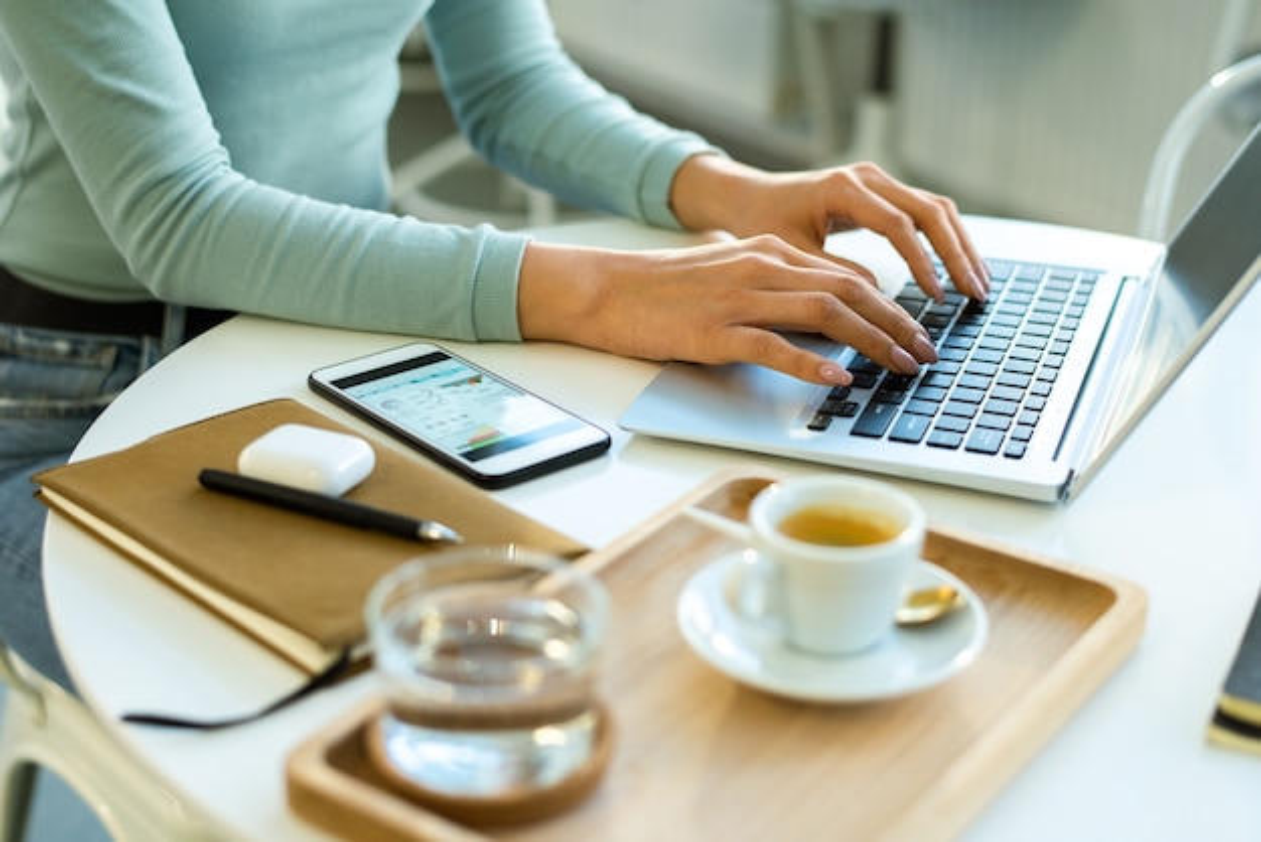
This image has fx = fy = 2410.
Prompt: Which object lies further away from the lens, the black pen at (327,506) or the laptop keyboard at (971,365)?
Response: The laptop keyboard is deeper.

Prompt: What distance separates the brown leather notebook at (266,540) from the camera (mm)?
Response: It's 950 millimeters away.

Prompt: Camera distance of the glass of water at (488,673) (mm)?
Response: Around 814 millimeters.

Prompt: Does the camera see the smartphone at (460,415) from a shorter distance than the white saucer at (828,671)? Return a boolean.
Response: false

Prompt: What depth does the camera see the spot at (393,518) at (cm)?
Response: Close to 95.6 centimeters.

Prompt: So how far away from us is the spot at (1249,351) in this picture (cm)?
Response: That's 123.6 centimeters.

